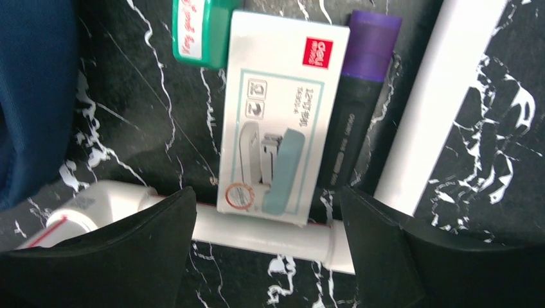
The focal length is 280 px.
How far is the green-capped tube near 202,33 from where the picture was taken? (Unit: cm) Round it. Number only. 11
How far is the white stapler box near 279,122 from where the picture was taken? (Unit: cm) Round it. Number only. 15
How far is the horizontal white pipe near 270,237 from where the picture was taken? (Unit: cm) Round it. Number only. 19
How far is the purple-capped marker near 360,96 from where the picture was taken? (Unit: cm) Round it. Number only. 15
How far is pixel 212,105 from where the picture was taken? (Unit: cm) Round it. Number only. 18
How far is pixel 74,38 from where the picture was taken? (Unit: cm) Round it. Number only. 14
